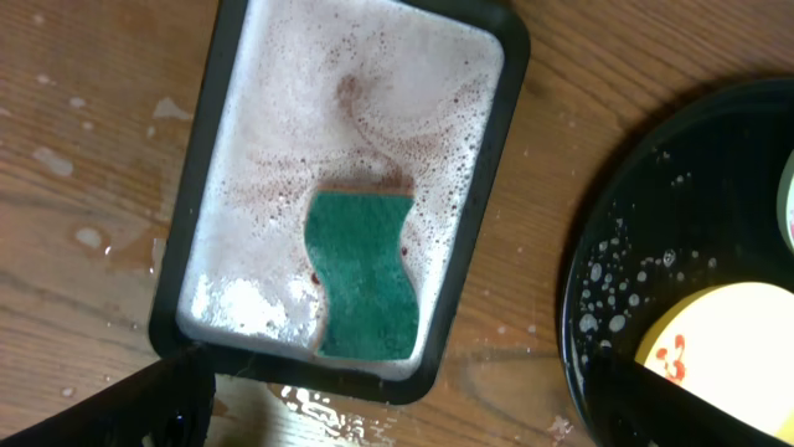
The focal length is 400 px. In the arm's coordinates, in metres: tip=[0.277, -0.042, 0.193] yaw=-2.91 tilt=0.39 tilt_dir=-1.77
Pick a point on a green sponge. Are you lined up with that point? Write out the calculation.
Green sponge: at (354, 222)
Spot straight below the gripper: (352, 245)
Gap right in the image ~ 0.001 m
Gap up in the image ~ 0.015 m
Image right, in the arm's axes = (cos(yaw), sin(yaw)) = (cos(-2.91), sin(-2.91)) = (-0.973, -0.230)
Image up, in the arm's axes = (-sin(yaw), cos(yaw)) = (0.230, -0.973)
Move = gap right * image right + gap up * image up = 0.001 * (-0.973, -0.230) + 0.015 * (0.230, -0.973) = (0.002, -0.015) m
New position = tip + move = (0.277, -0.042) + (0.002, -0.015) = (0.279, -0.057) m
Length of the move = sqrt(0.002**2 + (-0.015)**2) = 0.015 m
Lined up (within 0.02 m)? 0.015 < 0.02, so yes
